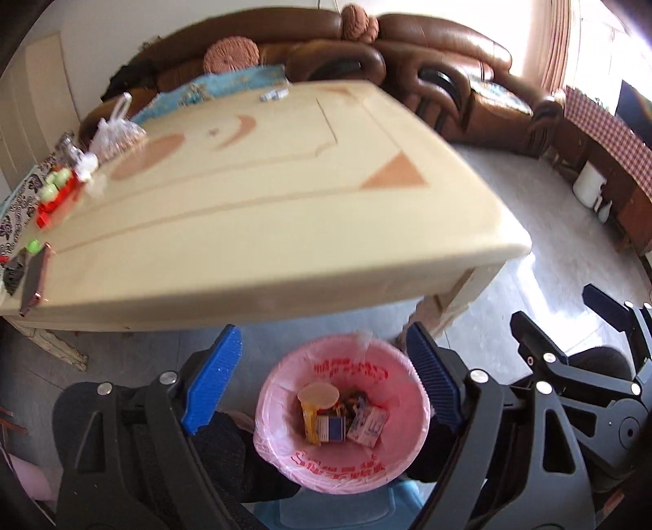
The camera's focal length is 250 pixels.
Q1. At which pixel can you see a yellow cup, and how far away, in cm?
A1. x=316, y=402, 46 cm

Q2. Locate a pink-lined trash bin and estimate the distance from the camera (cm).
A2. x=281, y=383, 37 cm

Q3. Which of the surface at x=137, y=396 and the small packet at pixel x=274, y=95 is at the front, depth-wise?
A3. surface at x=137, y=396

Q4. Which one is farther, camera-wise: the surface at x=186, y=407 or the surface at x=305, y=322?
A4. surface at x=305, y=322

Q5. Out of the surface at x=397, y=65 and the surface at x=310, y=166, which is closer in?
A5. surface at x=310, y=166

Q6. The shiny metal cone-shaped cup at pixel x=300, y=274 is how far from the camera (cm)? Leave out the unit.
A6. Can't see any shiny metal cone-shaped cup

